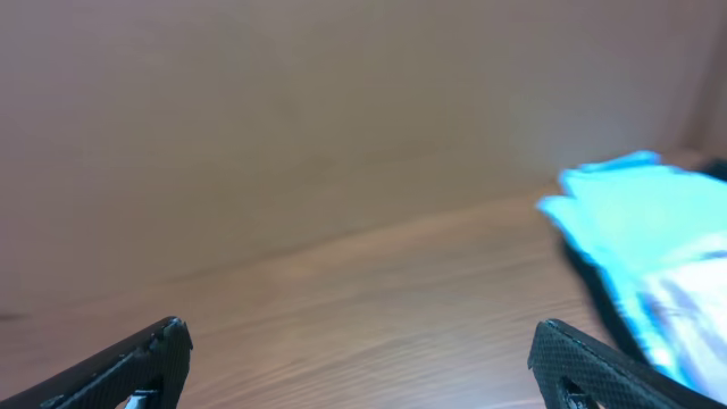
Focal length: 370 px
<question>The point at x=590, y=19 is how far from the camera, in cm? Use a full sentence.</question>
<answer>Along the camera's viewing axis, the point at x=590, y=19 is 51.9 cm out.</answer>
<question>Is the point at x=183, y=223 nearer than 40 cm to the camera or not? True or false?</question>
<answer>False</answer>
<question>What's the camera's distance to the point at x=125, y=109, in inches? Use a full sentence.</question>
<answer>In this image, the depth of the point at x=125, y=109 is roughly 21.5 in.</answer>
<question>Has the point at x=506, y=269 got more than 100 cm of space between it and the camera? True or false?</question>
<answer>False</answer>
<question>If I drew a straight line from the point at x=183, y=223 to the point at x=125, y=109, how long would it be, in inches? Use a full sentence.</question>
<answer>Taking depth into account, the point at x=183, y=223 and the point at x=125, y=109 are 9.4 in apart.</answer>
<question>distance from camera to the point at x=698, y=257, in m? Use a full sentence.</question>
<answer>From the lens, the point at x=698, y=257 is about 0.497 m away.</answer>
